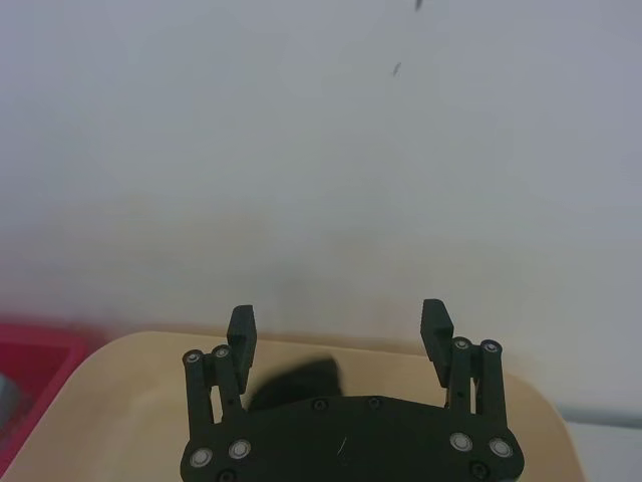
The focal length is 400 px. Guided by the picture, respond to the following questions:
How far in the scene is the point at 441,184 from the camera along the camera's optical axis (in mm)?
209

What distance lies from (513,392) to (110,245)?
0.294 meters

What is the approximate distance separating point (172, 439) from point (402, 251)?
258mm

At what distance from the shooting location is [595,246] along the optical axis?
0.223 meters

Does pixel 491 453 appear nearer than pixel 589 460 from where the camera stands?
Yes

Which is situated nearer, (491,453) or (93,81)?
(491,453)

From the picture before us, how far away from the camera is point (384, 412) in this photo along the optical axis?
0.112 m

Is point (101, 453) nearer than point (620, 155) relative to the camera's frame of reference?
No

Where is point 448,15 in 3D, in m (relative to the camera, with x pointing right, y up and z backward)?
(0.050, 0.089, -0.154)

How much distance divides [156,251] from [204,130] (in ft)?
0.355

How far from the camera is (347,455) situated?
0.327 ft

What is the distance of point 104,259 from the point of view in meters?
0.286

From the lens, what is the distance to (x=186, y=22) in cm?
16.8

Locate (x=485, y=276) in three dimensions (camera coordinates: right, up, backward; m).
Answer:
(0.104, -0.023, -0.251)

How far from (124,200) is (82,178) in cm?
2.6

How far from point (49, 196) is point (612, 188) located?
324 millimetres

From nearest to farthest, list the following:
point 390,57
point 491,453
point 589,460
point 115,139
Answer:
1. point 491,453
2. point 390,57
3. point 115,139
4. point 589,460

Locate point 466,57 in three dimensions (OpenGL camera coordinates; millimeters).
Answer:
(60, 77, -164)

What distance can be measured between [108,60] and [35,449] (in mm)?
261

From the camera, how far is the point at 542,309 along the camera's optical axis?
0.265 meters

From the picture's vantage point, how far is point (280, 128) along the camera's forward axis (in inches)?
7.80

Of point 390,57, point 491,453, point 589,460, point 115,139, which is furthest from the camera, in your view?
point 589,460

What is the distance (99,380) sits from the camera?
12.54 inches
